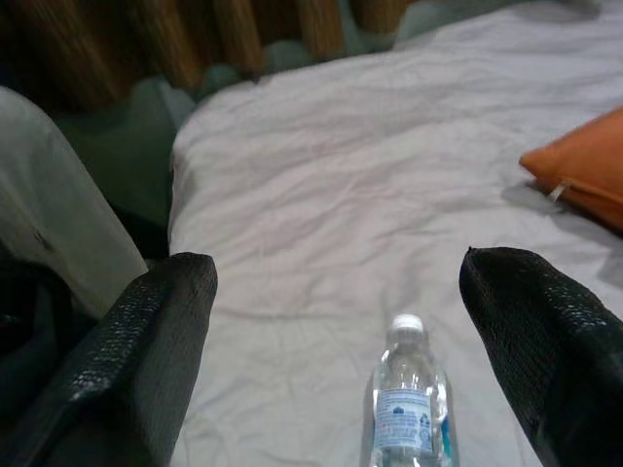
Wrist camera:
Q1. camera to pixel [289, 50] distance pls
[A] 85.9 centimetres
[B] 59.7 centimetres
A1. A

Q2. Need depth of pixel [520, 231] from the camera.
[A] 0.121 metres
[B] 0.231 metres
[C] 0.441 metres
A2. C

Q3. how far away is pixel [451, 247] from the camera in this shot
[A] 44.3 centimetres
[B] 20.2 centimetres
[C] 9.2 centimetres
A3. A

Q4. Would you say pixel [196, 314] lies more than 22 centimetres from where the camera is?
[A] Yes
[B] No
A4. B

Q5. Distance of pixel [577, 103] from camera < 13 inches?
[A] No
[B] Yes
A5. A

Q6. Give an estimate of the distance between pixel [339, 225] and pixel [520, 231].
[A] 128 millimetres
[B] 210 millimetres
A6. B

